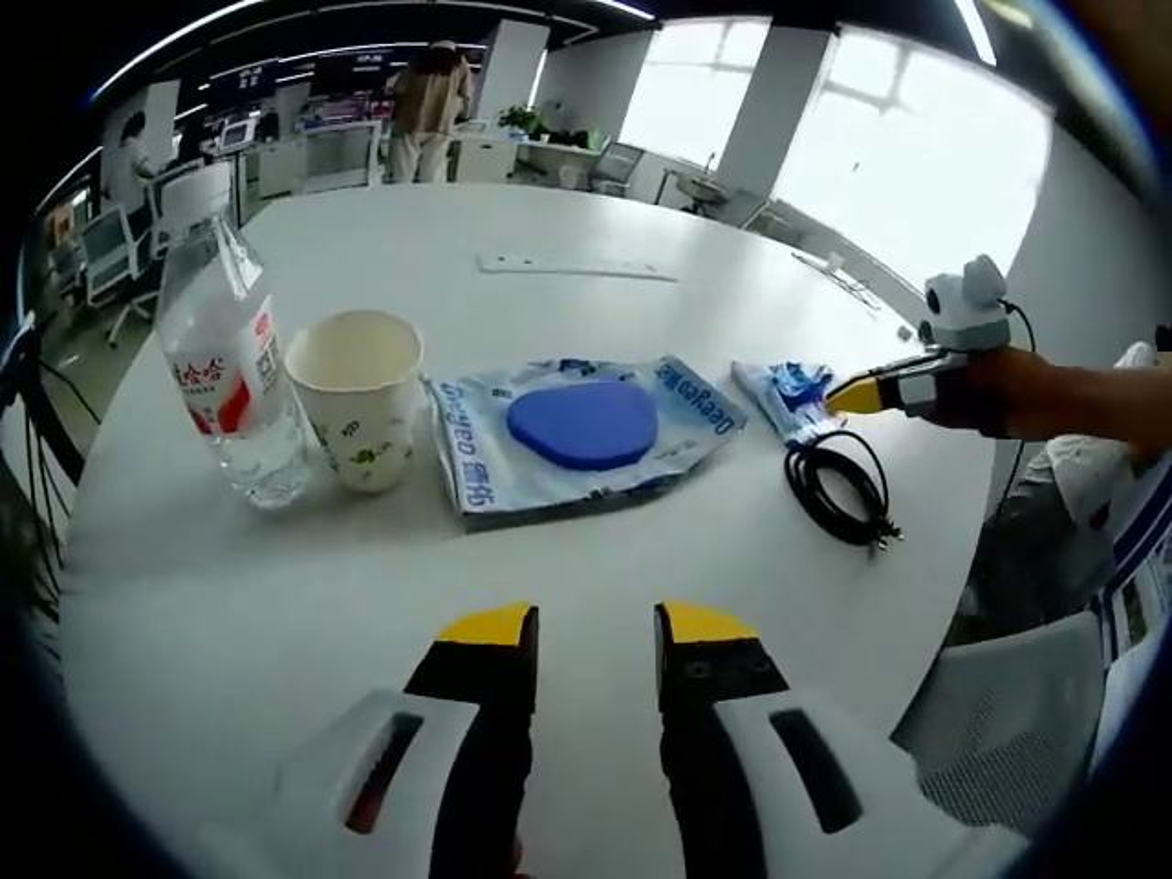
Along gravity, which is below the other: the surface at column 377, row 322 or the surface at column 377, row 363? surface at column 377, row 363
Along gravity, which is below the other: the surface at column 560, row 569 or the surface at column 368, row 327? surface at column 560, row 569
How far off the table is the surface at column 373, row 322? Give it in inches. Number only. 3.0
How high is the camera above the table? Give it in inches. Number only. 7.2
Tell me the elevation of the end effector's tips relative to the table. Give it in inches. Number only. 2.4
